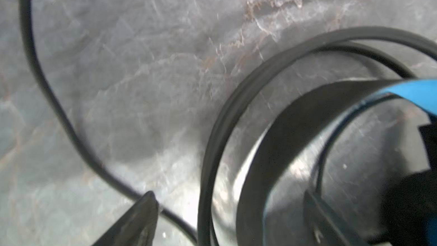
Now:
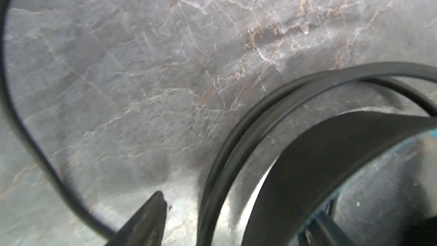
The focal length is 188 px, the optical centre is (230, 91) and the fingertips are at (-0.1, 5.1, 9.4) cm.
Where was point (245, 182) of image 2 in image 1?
[244, 143]
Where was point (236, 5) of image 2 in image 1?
out of view
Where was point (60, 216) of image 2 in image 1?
[75, 169]
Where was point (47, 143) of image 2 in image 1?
[64, 101]
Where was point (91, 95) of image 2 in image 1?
[105, 57]
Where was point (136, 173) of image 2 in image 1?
[144, 131]
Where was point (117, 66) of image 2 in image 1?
[129, 30]
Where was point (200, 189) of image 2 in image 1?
[203, 149]
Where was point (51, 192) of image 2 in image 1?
[68, 146]
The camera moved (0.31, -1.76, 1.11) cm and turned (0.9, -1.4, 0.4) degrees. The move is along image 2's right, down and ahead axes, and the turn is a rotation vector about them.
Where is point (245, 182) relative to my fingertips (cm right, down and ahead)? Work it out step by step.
Same point in image 1: (244, 143)
Lens distortion: small
With the camera's turn undone = (244, 143) rotated by (-0.9, 1.4, -0.4) degrees = (249, 146)
Disparity in y = 146 − 182 = -36 px
Pixels from centre = 146 − 91 = 55 px
Depth = (focal length × move down − pixels from centre × move ahead) ÷ disparity = (188 × (-1.76) − 55 × 1.11) ÷ (-36) = (-330.88 − 61.05) ÷ (-36) = -391.93 ÷ (-36) = 10.9 cm
Right of the camera ≈ 0.9 cm
Down from the camera ≈ 4.9 cm
From the fingertips = (right, down, depth) − fingertips = (0.9, 4.9, 10.9) − (-0.1, 5.1, 9.4) = (1.0, -0.2, 1.5) cm
Would the fingertips close on that exact spot? maybe
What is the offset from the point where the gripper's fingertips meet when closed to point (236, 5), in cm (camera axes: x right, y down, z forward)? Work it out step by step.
Same point in image 1: out of view, so can't triangulate
Estimated depth ≈ 10.0 cm
Right of the camera ≈ 0.3 cm
Down from the camera ≈ -4.3 cm
From the fingertips = (right, down, depth) − fingertips = (0.3, -4.3, 10.0) − (-0.1, 5.1, 9.4) = (0.4, -9.4, 0.6) cm
Would the fingertips close on that exact spot? no
